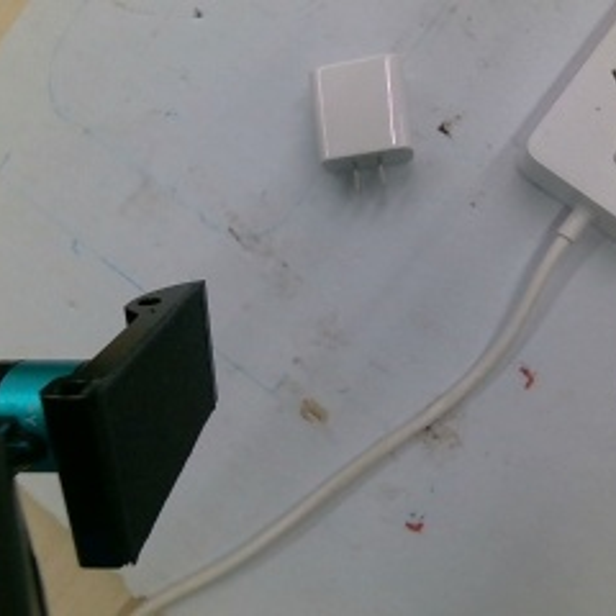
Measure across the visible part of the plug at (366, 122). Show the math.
Physical size ~ 4.1 cm
Endpoints: (319, 129), (403, 117)
Size in pixels = sqrt((403 - 319)**2 + (129 - 117)**2) = 85 px
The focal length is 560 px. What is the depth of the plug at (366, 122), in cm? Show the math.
Depth = focal length * physical size / size in pixels = 560 * 4.1 / 85 = 27.0 cm
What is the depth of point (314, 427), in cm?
29.7
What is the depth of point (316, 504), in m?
0.294
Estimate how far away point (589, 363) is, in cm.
28.1
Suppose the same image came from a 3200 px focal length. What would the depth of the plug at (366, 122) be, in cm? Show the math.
Depth = focal length * physical size / size in pixels = 3200 * 4.1 / 85 = 154.4 cm
